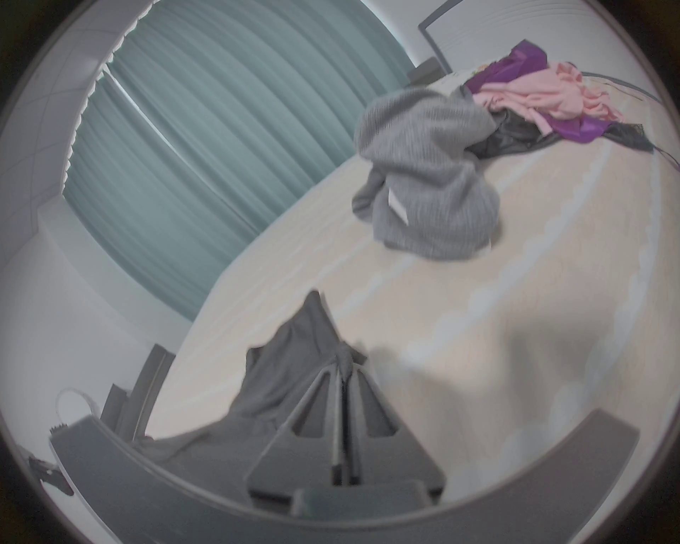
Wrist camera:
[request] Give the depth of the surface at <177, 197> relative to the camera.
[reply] around 1157 mm
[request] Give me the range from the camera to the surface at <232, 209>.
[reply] around 1303 mm
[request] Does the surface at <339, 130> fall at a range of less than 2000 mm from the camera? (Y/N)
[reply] Y
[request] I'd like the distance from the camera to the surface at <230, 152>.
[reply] around 1047 mm
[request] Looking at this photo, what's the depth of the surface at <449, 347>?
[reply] around 95 mm
